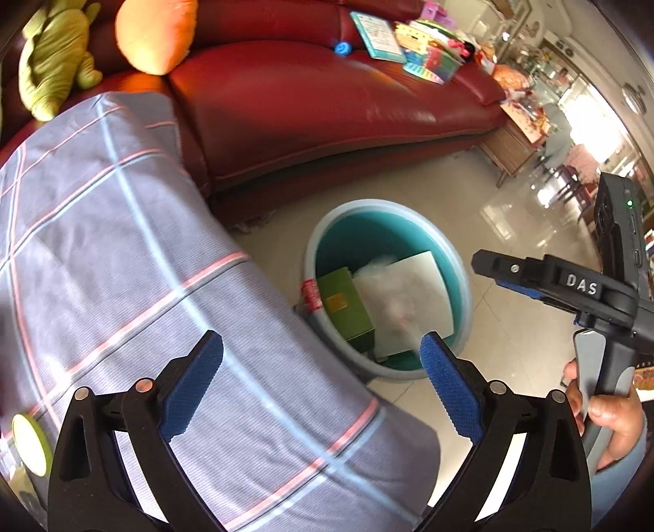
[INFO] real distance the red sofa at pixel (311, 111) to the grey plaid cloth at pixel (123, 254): 438 mm.
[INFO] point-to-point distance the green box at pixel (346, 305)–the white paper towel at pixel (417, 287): 115 mm.
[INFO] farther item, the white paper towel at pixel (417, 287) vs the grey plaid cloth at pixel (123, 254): The white paper towel.
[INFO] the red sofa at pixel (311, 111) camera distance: 438 mm.
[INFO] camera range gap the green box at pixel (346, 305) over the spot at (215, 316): 152 mm.
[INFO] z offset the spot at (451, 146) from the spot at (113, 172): 802 mm.
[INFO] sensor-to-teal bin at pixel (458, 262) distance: 323 mm.
